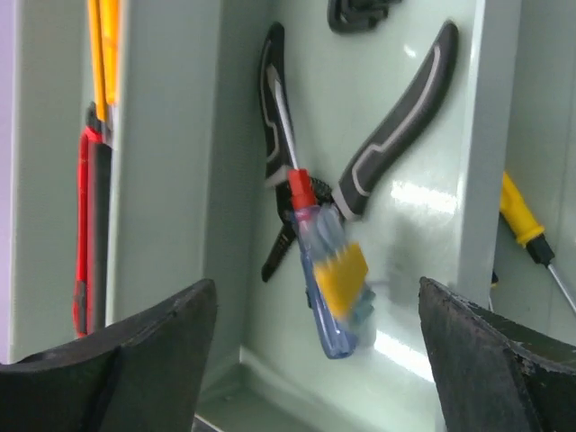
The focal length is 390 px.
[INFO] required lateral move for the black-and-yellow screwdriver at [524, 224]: Right.
